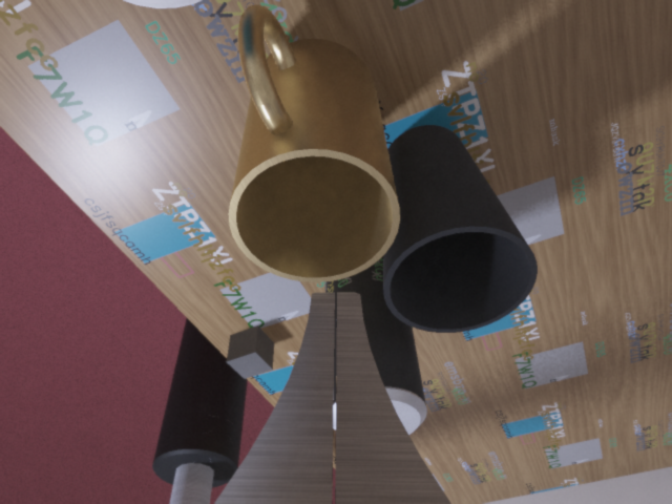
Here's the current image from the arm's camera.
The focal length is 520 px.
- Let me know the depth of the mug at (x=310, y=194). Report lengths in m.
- Roughly 0.285 m.
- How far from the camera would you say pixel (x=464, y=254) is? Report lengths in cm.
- Close to 29.7 cm.
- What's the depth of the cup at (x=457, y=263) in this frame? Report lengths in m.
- 0.296 m or so.
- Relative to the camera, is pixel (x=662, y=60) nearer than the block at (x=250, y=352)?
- yes
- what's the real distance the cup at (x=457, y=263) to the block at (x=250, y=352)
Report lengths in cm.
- About 19.2 cm.
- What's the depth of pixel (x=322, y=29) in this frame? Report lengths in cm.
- I'd say 27.0 cm.
